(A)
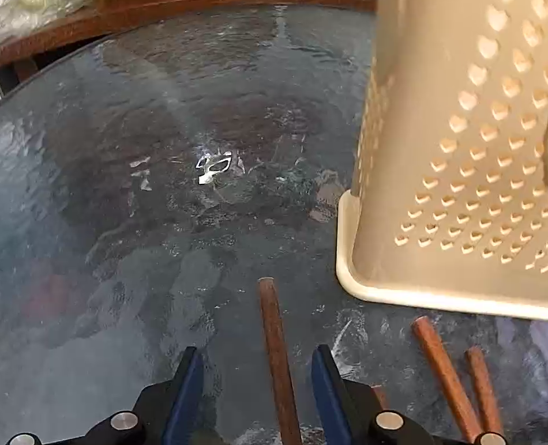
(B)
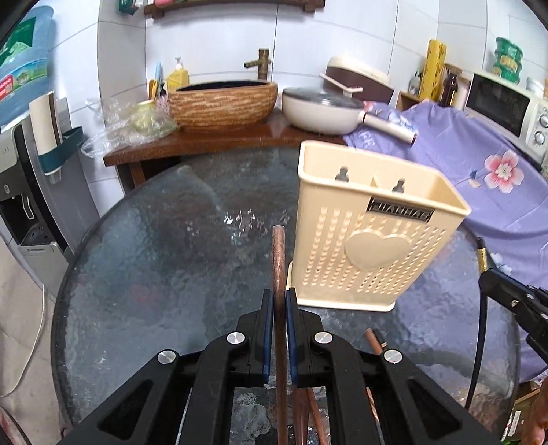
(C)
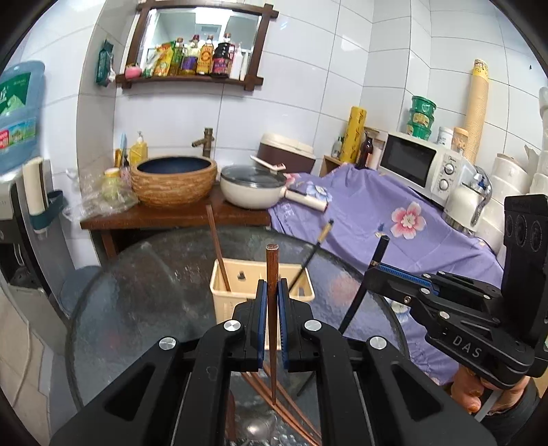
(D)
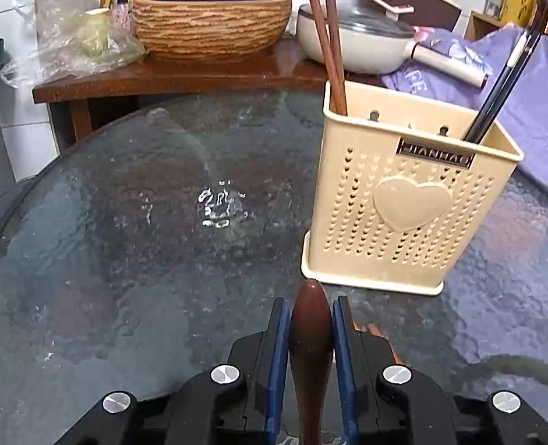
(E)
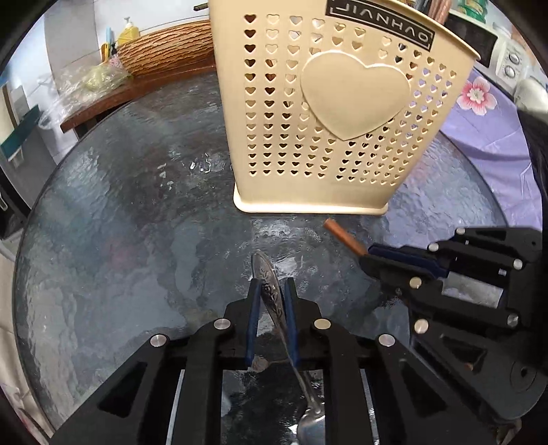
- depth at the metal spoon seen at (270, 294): 4.8 inches.
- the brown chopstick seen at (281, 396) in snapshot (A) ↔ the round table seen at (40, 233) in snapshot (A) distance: 5.9 inches.
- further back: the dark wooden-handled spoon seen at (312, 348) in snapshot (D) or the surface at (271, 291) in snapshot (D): The surface at (271, 291) in snapshot (D).
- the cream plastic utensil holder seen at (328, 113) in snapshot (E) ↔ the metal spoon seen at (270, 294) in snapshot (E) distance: 4.1 inches.
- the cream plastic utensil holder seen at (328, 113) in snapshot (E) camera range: 3.5 inches.
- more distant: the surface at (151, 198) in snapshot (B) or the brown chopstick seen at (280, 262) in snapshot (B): The surface at (151, 198) in snapshot (B).
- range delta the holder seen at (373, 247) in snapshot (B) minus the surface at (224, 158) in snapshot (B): -13.6 inches.
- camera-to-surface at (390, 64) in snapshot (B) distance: 32.8 inches.
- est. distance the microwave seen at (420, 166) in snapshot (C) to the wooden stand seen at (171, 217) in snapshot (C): 42.0 inches.
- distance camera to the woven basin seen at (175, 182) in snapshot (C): 26.3 inches.
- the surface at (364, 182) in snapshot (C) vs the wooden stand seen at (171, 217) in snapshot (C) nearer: The wooden stand seen at (171, 217) in snapshot (C).
